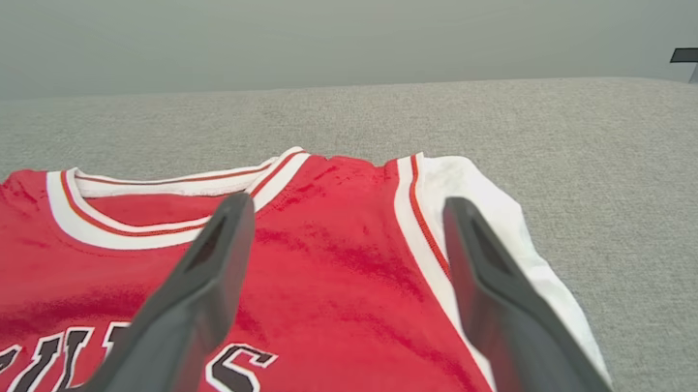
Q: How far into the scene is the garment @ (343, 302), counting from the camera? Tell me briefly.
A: The z-distance from the camera to the garment @ (343, 302) is 21.6cm.
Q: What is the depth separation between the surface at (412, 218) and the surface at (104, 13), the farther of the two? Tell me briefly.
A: In this image, the surface at (104, 13) is behind the surface at (412, 218) by roughly 35.1cm.
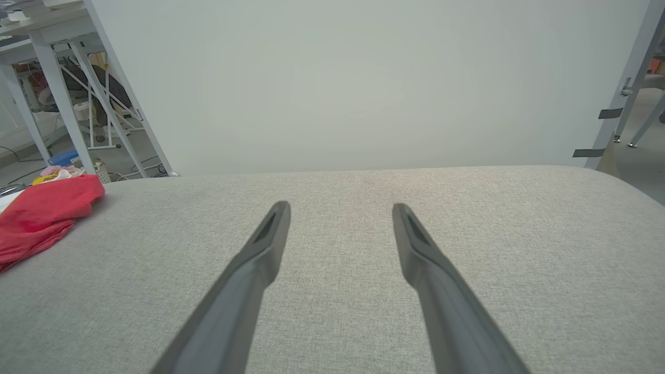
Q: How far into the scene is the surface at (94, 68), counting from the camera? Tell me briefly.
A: The z-distance from the camera to the surface at (94, 68) is 197.9cm.
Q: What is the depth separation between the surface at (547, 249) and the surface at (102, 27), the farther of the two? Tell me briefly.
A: In this image, the surface at (102, 27) is behind the surface at (547, 249) by roughly 37.0cm.
